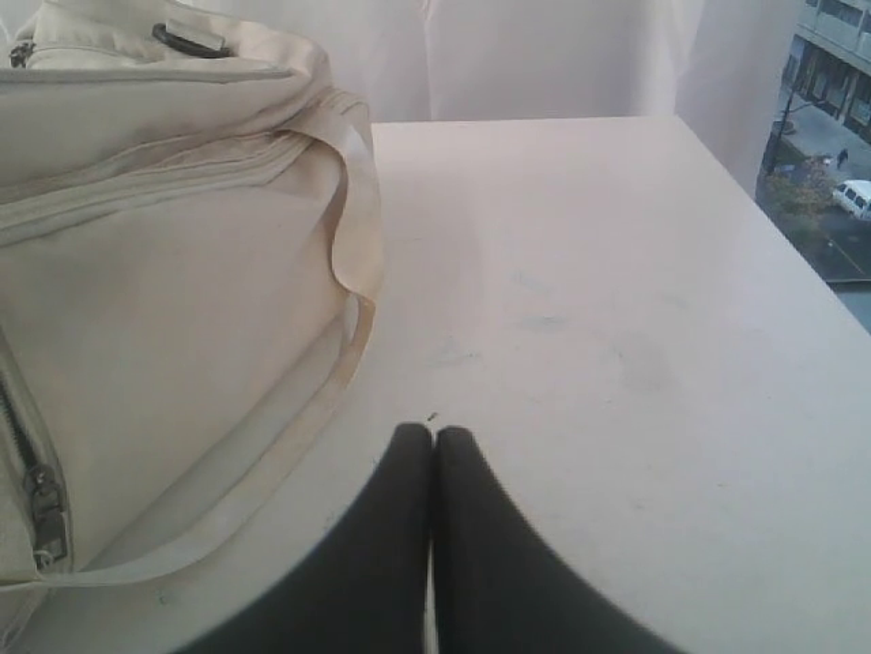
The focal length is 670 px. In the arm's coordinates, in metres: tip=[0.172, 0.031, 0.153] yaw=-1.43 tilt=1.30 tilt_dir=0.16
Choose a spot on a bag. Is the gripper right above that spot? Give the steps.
Bag: at (163, 271)
Spot straight below the gripper: below the image
Gap right in the image ~ -0.099 m
Gap up in the image ~ 0.127 m
Image right, in the arm's axes = (cos(yaw), sin(yaw)) = (cos(-1.43), sin(-1.43)) = (0.140, -0.990)
Image up, in the arm's axes = (-sin(yaw), cos(yaw)) = (0.990, 0.140)
Move = gap right * image right + gap up * image up = -0.099 * (0.140, -0.990) + 0.127 * (0.990, 0.140) = (0.112, 0.116) m
Goal = tip + move = (0.172, 0.031) + (0.112, 0.116) = (0.284, 0.147) m
Distance to move = sqrt(0.112**2 + 0.116**2) = 0.161 m
Lined up (within 0.02 m)? 0.161 >= 0.02, so no
